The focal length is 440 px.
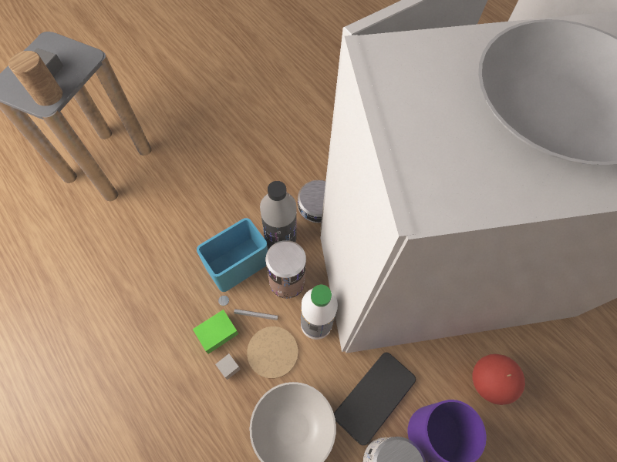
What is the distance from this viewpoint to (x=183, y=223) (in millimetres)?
881

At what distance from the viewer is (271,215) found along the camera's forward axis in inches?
28.90

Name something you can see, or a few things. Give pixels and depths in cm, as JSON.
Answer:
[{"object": "phone", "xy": [374, 398], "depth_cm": 74.0}, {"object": "bowl", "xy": [292, 425], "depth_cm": 72.3}, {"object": "bottle", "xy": [278, 214], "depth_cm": 73.0}, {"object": "block", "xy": [215, 331], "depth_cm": 76.4}]

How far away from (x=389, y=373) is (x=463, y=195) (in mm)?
479

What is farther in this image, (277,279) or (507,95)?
(277,279)

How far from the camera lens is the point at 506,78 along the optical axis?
1.354ft

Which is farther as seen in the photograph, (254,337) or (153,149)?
(153,149)

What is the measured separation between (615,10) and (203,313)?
30.01 inches

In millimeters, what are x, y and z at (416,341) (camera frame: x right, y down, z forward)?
(191, 196, 785)

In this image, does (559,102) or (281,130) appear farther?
(281,130)

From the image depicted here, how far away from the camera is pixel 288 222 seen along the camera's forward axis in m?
0.750

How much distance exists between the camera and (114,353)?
30.26 inches

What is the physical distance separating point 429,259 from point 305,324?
37.0cm

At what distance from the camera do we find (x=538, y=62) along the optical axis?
1.389ft

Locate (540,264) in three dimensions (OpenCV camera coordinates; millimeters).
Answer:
(245, 35, 468)

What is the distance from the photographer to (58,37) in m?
0.739

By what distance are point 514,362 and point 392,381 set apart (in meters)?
0.199

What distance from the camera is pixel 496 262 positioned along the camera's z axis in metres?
0.438
